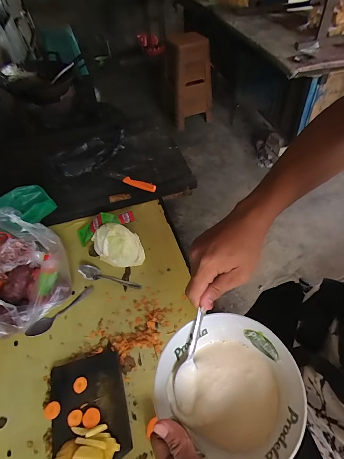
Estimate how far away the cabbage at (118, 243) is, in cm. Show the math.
Edges: (93, 248), (143, 248)
True span parallel to the image plane ≈ 13.1 cm
Span in pixels = 143 - 93 = 50 px
Focal length ≈ 260 px
Distance = focal length × true span / span in pixels = 260 × 13.1 / 50 = 68.1 cm
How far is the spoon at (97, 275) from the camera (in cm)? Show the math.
Edges: (79, 265), (138, 289)
True span parallel to the image plane ≈ 16.5 cm
Span in pixels = √((138 - 79)² + (289 - 265)²) = 64 px
Distance = focal length × true span / span in pixels = 260 × 16.5 / 64 = 67.0 cm
